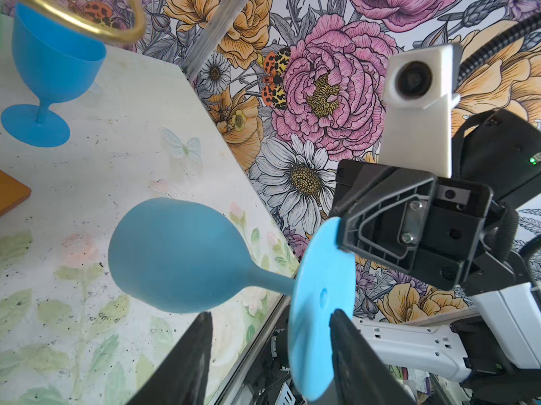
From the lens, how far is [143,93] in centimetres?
55.0

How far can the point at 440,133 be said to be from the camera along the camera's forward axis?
0.479 feet

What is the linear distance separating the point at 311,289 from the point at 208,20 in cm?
81.7

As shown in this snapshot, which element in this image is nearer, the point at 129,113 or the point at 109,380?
the point at 109,380

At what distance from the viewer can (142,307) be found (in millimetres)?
347

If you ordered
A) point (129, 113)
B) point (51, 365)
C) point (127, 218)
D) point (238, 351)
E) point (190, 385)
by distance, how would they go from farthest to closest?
point (129, 113) → point (238, 351) → point (51, 365) → point (127, 218) → point (190, 385)

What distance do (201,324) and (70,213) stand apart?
14.41 inches

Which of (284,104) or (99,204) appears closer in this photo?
(99,204)

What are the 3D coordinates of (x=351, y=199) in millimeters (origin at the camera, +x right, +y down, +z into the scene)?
(46, -2, 130)

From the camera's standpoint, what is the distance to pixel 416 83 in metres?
0.144

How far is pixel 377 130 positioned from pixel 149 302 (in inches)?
23.88

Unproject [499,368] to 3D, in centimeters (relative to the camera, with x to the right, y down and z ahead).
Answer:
(31.7, 21.5, 32.0)

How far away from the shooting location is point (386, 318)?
704 mm

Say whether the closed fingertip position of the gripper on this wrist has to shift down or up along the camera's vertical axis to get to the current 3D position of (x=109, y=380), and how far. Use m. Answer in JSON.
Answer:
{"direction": "down", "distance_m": 0.156}

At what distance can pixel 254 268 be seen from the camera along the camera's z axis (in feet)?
0.449

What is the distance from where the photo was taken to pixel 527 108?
1.485 feet

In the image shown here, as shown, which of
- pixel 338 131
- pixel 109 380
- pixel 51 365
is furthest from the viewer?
pixel 338 131

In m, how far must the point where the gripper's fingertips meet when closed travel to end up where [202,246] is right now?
0.066

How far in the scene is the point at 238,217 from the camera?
59.3 cm

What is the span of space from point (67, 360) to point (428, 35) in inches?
31.83

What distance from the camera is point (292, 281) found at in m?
0.120

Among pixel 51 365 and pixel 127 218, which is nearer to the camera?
pixel 127 218

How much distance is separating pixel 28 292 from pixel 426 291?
0.809m

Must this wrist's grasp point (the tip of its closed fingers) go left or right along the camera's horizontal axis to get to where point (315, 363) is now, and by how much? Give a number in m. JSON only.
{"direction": "right", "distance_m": 0.020}

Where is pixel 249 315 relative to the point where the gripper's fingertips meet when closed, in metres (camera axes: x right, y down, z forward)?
(-0.043, 0.169, 0.384)

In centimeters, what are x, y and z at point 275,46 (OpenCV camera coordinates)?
(1.4, -41.9, 64.1)

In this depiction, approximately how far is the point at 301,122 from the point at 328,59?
163 mm
